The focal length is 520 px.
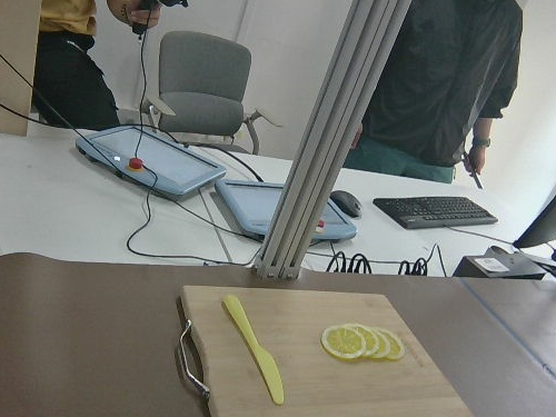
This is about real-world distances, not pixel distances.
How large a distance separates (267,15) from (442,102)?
108.7 centimetres

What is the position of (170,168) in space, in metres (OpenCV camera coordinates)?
(-0.236, -0.088, 1.134)

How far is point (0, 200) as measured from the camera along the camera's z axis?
892mm

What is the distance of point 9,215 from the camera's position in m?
0.867

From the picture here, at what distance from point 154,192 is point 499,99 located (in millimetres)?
1459

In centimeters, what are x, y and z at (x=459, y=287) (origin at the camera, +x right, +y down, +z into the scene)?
(32.7, 14.2, 93.0)

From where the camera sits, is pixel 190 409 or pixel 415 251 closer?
pixel 190 409

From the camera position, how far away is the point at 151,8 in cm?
115.4

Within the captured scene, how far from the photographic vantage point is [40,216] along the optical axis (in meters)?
0.891

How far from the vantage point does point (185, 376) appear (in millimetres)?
561

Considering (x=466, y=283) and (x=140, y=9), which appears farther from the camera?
(x=140, y=9)

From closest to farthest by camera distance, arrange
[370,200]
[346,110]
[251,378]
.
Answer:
[251,378]
[346,110]
[370,200]

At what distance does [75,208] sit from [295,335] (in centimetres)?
51.6

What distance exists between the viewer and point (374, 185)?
151.1cm

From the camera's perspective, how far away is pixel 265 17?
254.8cm

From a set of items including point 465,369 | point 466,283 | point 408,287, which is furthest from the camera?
point 466,283

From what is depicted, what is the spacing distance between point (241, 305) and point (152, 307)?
0.111 meters

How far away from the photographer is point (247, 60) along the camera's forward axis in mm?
2277

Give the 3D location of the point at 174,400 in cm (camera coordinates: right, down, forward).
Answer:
(-10.7, 19.9, 53.0)

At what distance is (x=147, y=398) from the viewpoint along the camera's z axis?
1.714 feet

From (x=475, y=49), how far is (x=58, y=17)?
1343 mm

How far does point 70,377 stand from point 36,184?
22.17 inches
